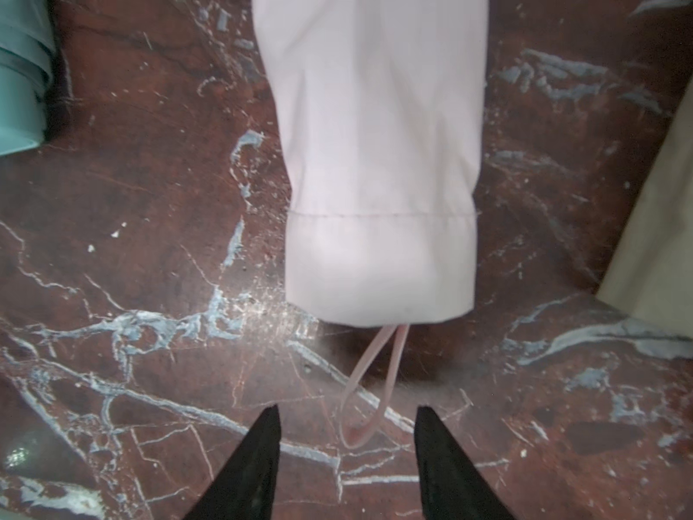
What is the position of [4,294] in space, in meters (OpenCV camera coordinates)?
(-0.175, 0.017, 0.149)

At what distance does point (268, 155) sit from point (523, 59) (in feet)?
0.331

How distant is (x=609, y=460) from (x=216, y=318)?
180mm

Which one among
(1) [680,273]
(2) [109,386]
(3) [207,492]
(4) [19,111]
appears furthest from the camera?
(2) [109,386]

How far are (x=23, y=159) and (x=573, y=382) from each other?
0.261 m

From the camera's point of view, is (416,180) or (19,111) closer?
(416,180)

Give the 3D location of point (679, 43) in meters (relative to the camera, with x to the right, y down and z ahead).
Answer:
(0.112, -0.068, 0.097)

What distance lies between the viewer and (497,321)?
0.395ft

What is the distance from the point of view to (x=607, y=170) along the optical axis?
0.350 feet

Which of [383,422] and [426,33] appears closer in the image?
[426,33]

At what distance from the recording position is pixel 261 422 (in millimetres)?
85

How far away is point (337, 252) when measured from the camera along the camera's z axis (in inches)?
2.99

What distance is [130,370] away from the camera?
14.7 centimetres

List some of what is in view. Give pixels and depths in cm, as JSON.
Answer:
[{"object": "pink sleeved umbrella", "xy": [383, 157], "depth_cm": 7.4}, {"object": "bench", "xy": [116, 225], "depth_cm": 13.4}]

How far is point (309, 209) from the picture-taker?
0.254 feet

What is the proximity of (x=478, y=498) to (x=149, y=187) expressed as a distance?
15.4cm

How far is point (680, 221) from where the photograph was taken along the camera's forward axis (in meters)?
0.086

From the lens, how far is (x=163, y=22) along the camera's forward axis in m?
0.116
